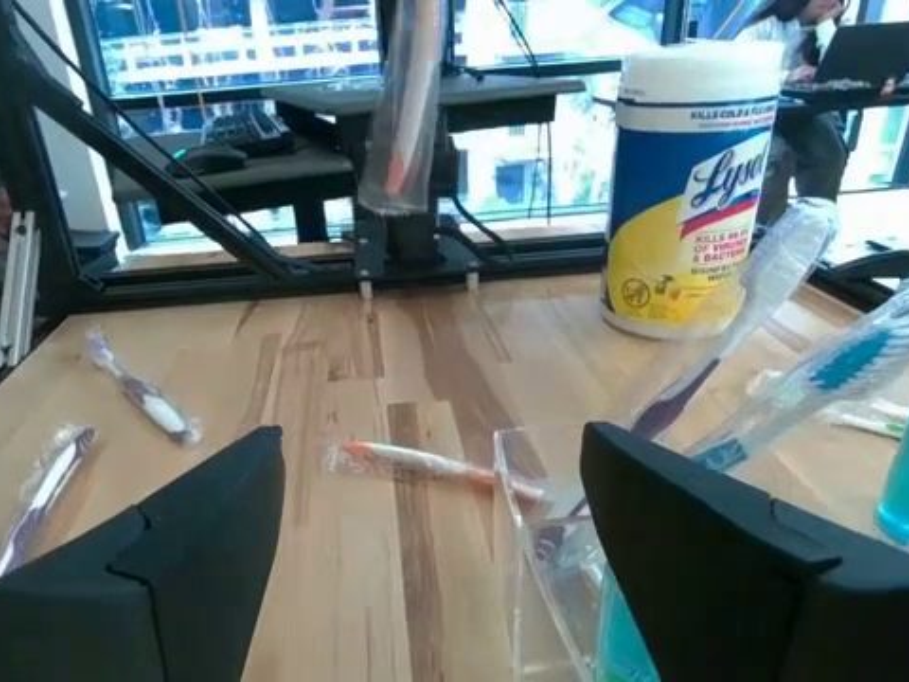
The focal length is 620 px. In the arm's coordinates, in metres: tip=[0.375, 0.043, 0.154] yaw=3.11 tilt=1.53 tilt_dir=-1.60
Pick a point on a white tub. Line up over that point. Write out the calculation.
White tub: at (692, 186)
Spot straight below the gripper: below the picture
Gap right in the picture ≈ 0.205 m
Gap up in the picture ≈ 0.351 m
Picture right, in the arm's axes = (cos(yaw), sin(yaw)) = (cos(3.11), sin(3.11)) = (-1.000, 0.032)
Picture up, in the arm's axes = (-sin(yaw), cos(yaw)) = (-0.032, -1.000)
Move = gap right × picture right + gap up × picture up = 0.205 × (-1.000, 0.032) + 0.351 × (-0.032, -1.000) = (-0.216, -0.344) m
Target = tip + move = (0.375, 0.043) + (-0.216, -0.344) = (0.159, -0.301) m
Length of the move = √((-0.216)² + (-0.344)²) = 0.406 m
Lined up before the move (within 0.02 m)? 0.406 ≥ 0.02, so no
